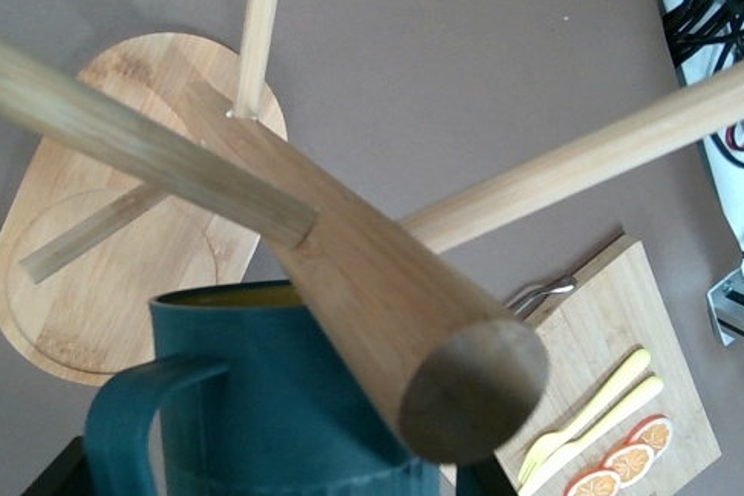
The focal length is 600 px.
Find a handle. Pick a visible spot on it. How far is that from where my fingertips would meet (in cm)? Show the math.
Where the fingertips would meet: at (281, 472), depth ≈ 16.4 cm
Handle: at (639, 360), depth ≈ 51.2 cm
Forward = object depth - fingertip depth = 51.2 - 16.4 = 34.8 cm
Right of the fingertips ≈ 28.9 cm
Down from the fingertips ≈ 3.5 cm
Total distance = √(forward² + right² + down²) = √(34.8² + 28.9² + 3.5²) = 45.4 cm
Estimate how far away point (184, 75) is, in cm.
32.0
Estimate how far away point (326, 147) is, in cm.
37.2
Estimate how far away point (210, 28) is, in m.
0.324
